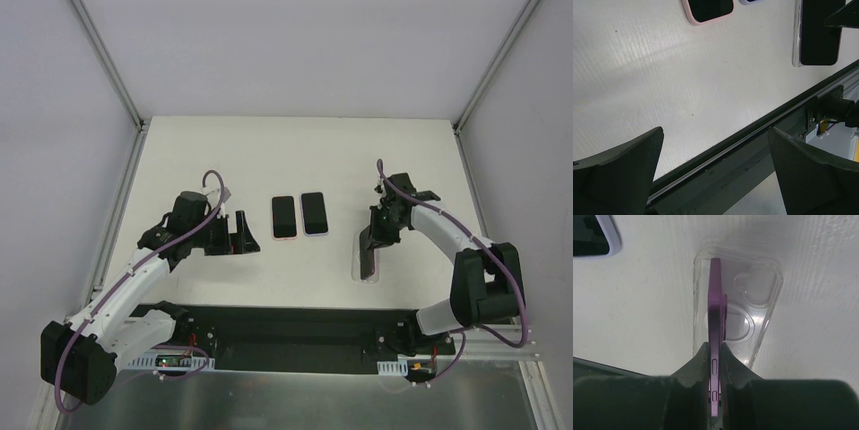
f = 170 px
The spot at (688,345) lies at a distance from the phone case at (756,304) of about 109 mm.
Of the spot at (731,294) and the spot at (724,369), the camera is closer to the spot at (724,369).
The distance from the camera to the phone case at (756,304) is 165 mm.
The camera sees the spot at (749,349) at a depth of 203 mm.
The camera sees the spot at (688,345) at a depth of 229 mm.
The spot at (685,295) and the spot at (654,360) are 145 mm apart.
Checking the spot at (685,295) against the spot at (715,233), the one with less depth is the spot at (715,233).
